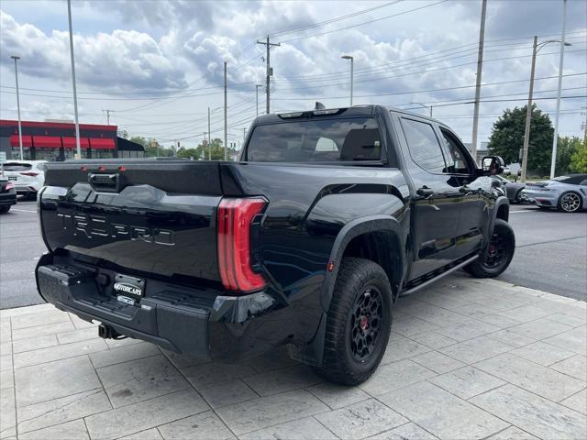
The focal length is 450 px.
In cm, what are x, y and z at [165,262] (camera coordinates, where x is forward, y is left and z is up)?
(246, 69, -23)

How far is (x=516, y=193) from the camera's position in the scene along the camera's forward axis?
696 inches

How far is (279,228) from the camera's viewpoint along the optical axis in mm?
2367

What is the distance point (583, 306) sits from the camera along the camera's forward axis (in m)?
4.99

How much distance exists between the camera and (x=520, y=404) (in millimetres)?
2922

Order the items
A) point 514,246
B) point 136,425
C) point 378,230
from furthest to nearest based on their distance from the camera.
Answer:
point 514,246 > point 378,230 > point 136,425

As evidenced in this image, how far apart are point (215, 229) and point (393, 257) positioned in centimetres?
168

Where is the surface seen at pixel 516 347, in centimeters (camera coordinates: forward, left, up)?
(382, -188, -107)

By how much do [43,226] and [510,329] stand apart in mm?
4058

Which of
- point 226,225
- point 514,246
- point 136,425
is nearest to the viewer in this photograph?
point 226,225

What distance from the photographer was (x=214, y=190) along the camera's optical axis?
2236 millimetres

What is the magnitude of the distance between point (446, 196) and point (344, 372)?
2.09 meters

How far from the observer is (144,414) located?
2719 millimetres

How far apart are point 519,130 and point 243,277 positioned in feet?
192

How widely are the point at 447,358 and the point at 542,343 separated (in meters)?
1.01

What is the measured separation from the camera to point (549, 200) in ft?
49.9

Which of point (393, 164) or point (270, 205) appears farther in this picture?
point (393, 164)

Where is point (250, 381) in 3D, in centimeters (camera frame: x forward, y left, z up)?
(314, 29, -112)

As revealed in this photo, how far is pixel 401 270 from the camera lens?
11.3 ft

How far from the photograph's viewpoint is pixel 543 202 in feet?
50.4

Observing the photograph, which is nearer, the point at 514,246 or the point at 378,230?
the point at 378,230

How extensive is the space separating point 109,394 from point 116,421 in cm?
35

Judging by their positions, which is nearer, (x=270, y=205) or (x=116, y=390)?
(x=270, y=205)
